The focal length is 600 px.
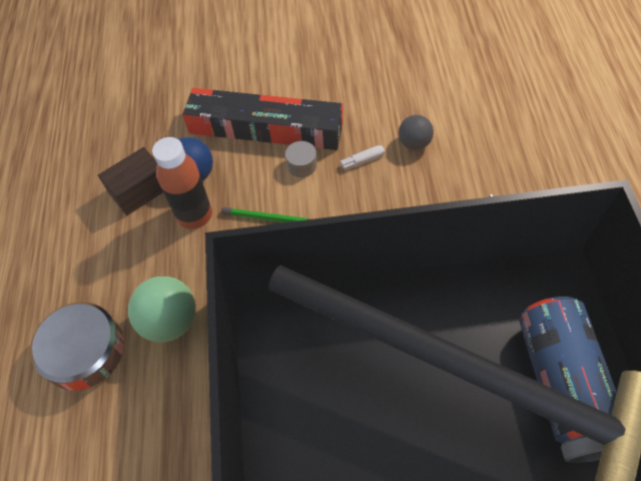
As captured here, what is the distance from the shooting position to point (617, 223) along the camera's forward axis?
1.910 feet

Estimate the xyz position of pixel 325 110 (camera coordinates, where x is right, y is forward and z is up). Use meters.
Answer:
(0.005, 0.736, 0.158)

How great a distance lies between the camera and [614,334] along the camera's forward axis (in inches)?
24.14

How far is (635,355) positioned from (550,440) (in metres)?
0.118

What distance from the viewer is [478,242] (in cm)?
62.3

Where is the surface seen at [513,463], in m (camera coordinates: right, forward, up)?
(0.178, 0.555, -0.206)

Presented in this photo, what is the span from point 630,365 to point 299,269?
341mm

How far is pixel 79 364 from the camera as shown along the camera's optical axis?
589 mm

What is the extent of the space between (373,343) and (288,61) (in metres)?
0.423

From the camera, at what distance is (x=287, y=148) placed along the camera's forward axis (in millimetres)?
726

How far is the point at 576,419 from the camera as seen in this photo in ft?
1.605

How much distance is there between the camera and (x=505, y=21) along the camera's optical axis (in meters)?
0.855

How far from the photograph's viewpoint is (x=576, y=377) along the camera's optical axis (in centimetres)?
53.1

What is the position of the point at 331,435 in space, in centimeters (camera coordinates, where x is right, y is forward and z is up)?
(1.0, 57.5, -18.6)

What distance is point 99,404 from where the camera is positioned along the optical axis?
1.981 ft

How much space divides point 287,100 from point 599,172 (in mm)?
386

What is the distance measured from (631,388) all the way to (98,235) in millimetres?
570

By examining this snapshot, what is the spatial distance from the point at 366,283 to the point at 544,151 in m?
0.285
